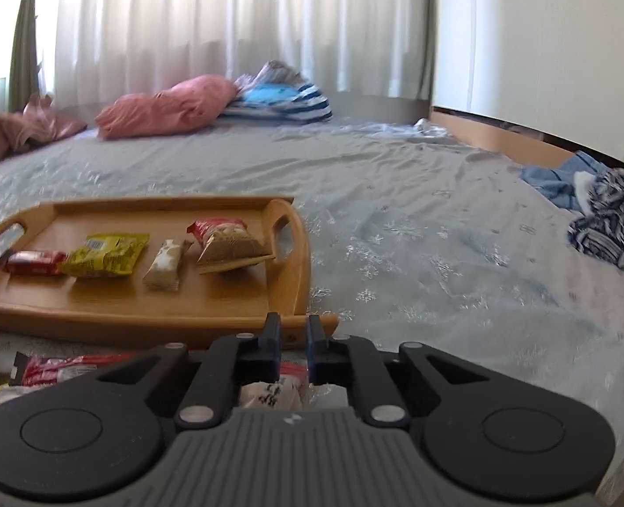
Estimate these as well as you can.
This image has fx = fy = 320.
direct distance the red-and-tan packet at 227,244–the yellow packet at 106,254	11.5 cm.
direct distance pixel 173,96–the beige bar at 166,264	101.7 cm.
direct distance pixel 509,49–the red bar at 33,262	138.8 cm.
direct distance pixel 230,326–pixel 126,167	57.3 cm.
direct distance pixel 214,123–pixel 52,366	118.9 cm.
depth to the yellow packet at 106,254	25.4 cm.
